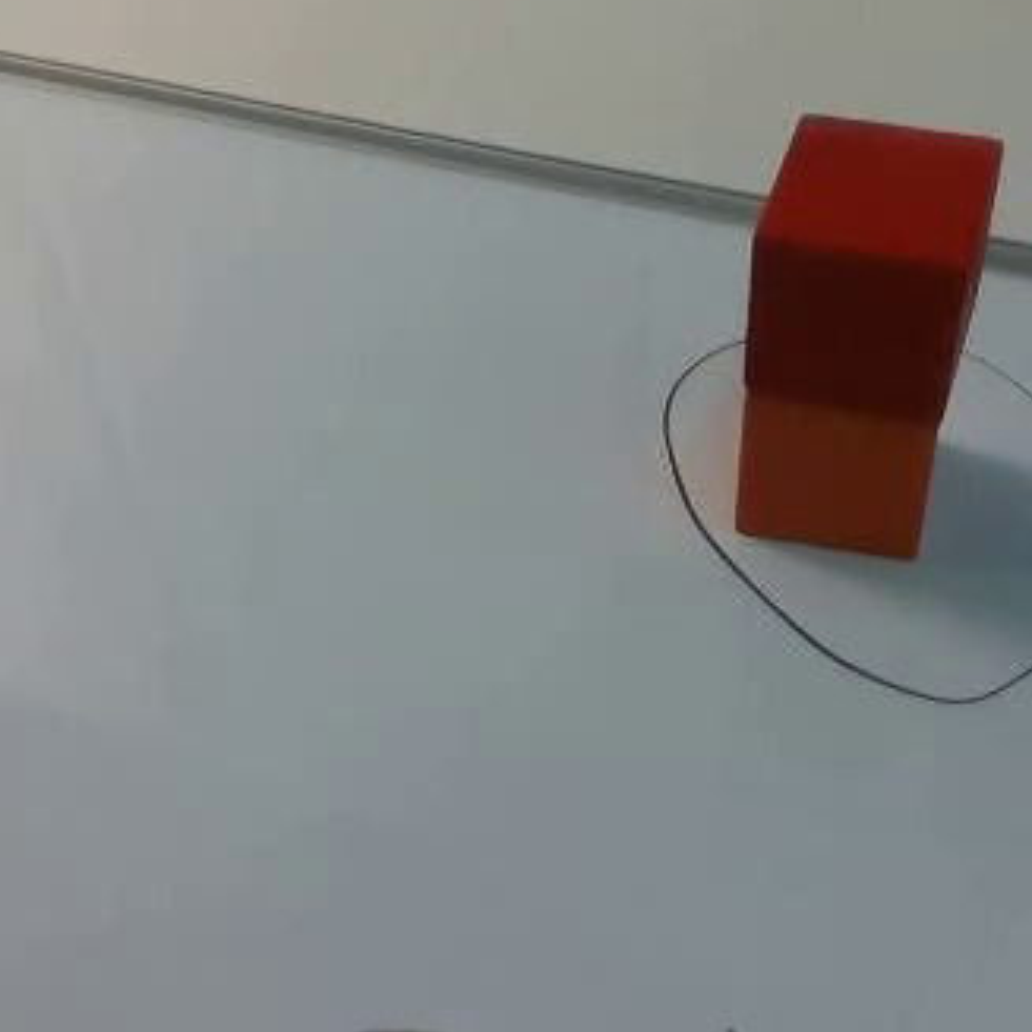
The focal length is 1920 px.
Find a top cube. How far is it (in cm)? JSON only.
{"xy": [869, 235], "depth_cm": 44.0}
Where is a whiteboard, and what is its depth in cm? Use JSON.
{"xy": [140, 639], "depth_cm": 50.6}
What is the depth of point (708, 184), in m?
0.63
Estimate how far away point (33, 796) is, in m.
0.47
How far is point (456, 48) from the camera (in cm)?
69.5
